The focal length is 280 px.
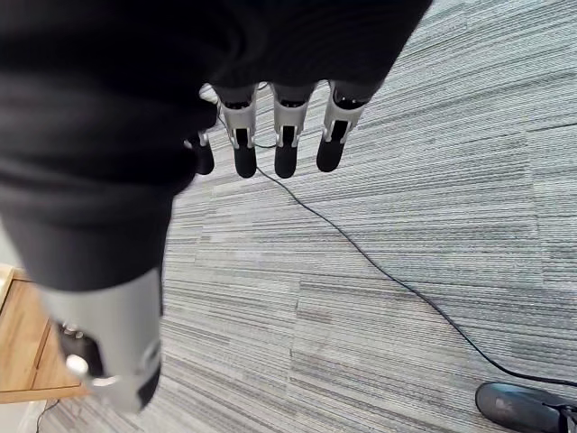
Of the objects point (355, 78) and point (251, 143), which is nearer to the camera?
point (355, 78)

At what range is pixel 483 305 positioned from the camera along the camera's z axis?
47.3 centimetres

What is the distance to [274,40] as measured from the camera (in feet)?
0.21

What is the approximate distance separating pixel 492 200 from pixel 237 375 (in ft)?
2.25

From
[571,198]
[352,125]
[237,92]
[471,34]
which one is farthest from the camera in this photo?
[471,34]

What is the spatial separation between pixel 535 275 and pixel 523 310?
0.06 metres

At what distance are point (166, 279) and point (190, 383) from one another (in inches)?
14.39

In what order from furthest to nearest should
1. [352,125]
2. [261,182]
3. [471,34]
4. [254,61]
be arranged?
1. [261,182]
2. [471,34]
3. [352,125]
4. [254,61]

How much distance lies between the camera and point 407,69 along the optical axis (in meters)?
0.66

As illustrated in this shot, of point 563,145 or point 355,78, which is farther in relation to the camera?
point 563,145

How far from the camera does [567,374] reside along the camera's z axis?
40.0 centimetres

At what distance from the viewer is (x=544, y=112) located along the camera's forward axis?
491mm

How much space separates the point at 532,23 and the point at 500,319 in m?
0.57

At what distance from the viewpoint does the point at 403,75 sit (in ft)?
2.18

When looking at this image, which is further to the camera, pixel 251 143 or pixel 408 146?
pixel 408 146

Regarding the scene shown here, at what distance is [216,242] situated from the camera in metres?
0.91

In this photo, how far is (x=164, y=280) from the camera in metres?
1.01

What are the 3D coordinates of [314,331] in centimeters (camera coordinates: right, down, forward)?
(7.2, 22.2, 63.3)

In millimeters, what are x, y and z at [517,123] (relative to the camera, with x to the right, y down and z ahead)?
(425, -198, 509)

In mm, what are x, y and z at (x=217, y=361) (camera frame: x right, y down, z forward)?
(-178, 354, 780)

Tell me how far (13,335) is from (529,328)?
1340mm

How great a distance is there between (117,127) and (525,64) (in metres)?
0.74

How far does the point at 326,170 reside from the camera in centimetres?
17.7
